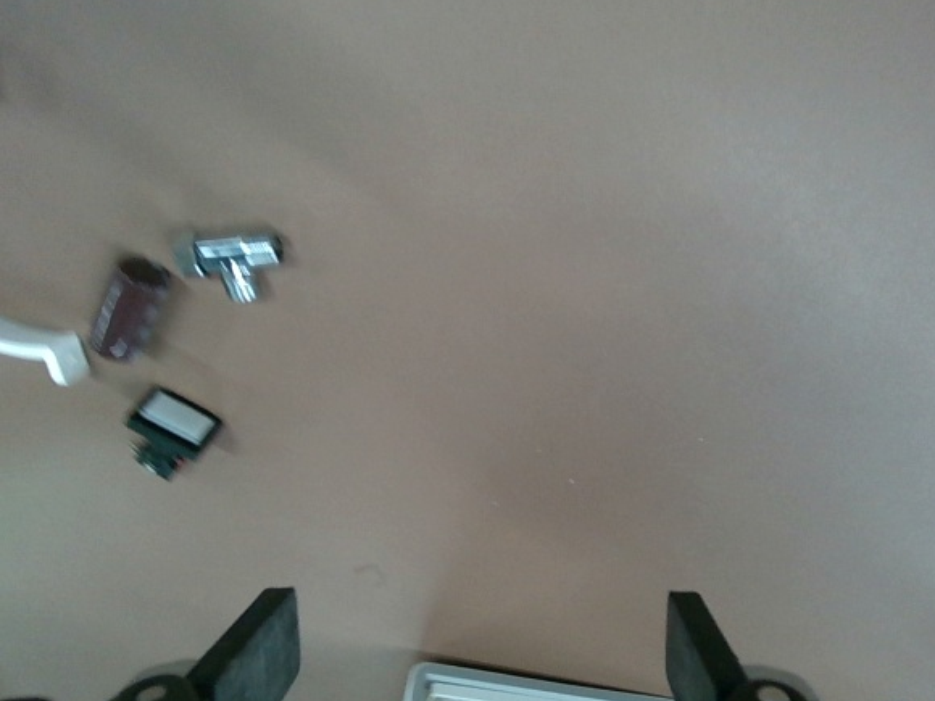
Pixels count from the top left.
> Is the target, the white curved clip @ (58, 348), left or right of where the fingers are?
left
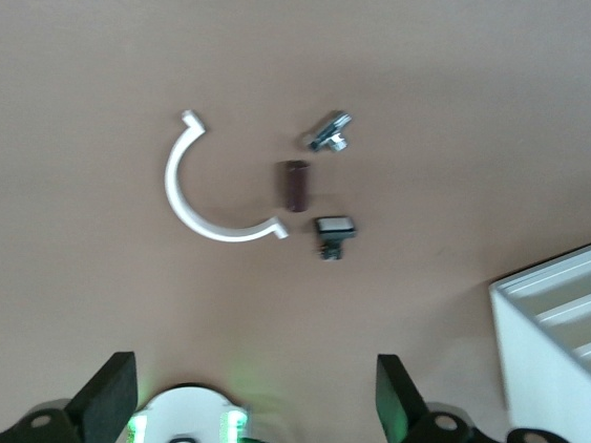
> Is the target, the white curved clip @ (218, 233), left or right of where the fingers are?
left
